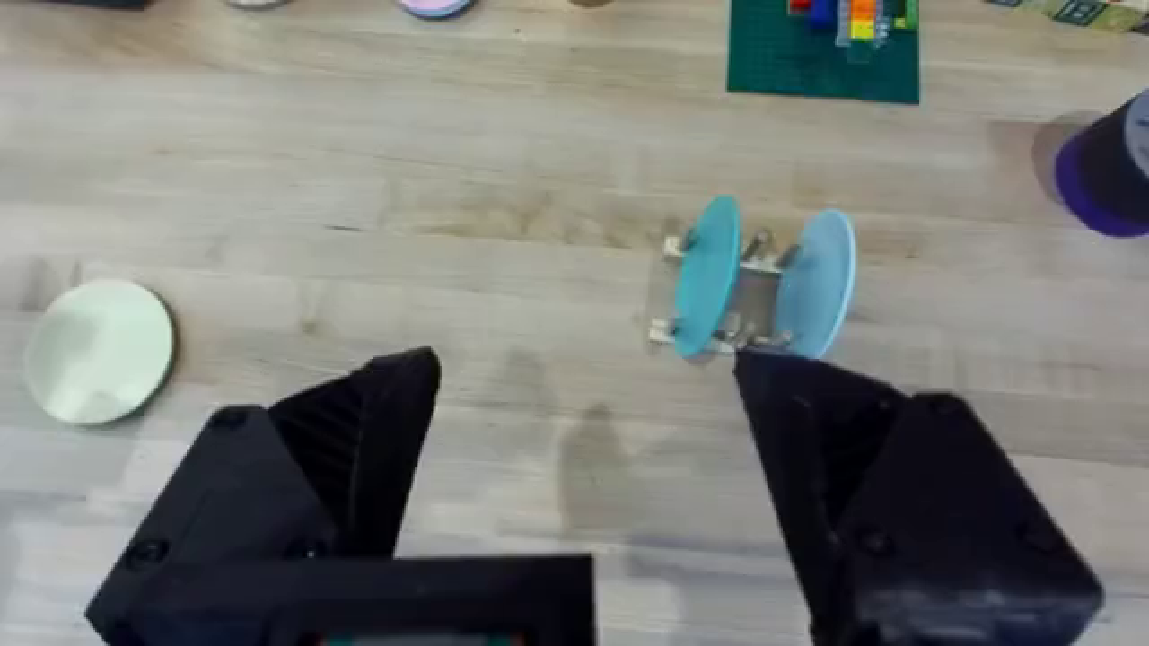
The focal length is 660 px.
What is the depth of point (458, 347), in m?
0.515
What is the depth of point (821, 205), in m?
0.533
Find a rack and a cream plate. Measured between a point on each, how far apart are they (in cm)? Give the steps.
Rack: pixel (751, 307), depth ~ 51.4 cm
Cream plate: pixel (99, 350), depth ~ 52.1 cm
Offset across the image ~ 51.7 cm
Depth offset = 52.1 - 51.4 = 0.7 cm
Total distance = sqrt(offset across the image**2 + depth offset**2) = sqrt(51.7**2 + 0.7**2) = 51.7 cm
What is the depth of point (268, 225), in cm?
54.2
